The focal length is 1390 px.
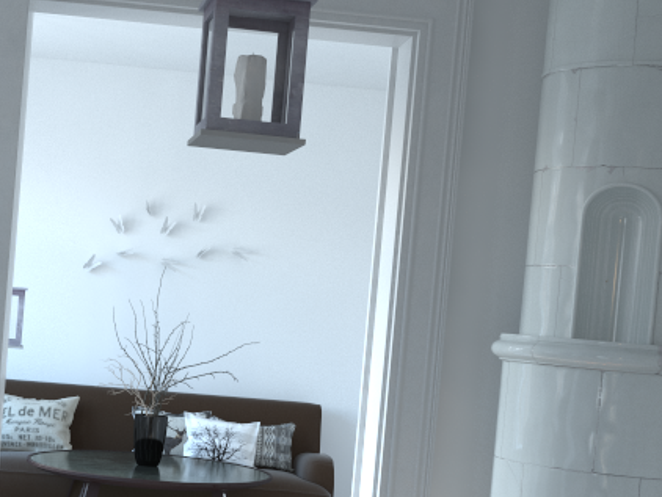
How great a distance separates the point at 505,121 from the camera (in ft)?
15.9

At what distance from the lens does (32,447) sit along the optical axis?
792 centimetres

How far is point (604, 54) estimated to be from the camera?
440 cm

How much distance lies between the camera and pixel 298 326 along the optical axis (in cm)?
873

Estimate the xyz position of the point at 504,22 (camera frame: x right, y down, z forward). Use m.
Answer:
(0.58, -0.76, 4.87)

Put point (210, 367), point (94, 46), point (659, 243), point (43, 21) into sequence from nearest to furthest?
point (659, 243) < point (43, 21) < point (94, 46) < point (210, 367)

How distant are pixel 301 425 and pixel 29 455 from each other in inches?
74.2

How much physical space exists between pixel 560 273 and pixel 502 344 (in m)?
0.29

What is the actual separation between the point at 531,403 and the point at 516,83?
3.77 feet

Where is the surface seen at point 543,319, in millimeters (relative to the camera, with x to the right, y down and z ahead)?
(664, 225, 4453)

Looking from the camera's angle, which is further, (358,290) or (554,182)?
(358,290)

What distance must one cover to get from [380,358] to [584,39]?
123 centimetres

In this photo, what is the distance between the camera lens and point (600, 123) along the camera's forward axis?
173 inches

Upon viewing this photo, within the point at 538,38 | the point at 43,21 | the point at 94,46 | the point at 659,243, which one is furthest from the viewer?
the point at 94,46

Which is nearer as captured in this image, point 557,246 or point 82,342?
point 557,246

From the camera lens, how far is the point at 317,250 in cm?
877

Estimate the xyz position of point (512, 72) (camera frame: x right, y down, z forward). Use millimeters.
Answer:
(607, -589, 4865)

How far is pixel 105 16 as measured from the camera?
15.7 feet

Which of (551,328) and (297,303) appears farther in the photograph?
(297,303)

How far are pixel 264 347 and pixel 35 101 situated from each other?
6.80ft

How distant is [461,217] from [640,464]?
3.52ft

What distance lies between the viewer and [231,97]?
9.87ft

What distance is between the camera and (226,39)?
3.00 metres
